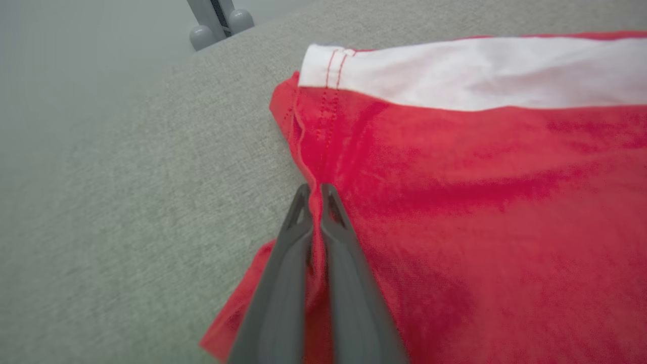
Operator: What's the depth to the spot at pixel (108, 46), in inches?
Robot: ~13.4 inches
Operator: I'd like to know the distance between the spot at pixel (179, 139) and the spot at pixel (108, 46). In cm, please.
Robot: ~35.8 centimeters
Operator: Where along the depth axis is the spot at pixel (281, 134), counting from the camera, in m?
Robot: ~0.120 meters
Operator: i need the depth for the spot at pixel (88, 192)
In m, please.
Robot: ~0.119 meters
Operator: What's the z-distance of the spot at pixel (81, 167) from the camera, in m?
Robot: ~0.129 meters
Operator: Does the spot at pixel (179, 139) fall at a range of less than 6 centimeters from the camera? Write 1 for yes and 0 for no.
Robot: 0
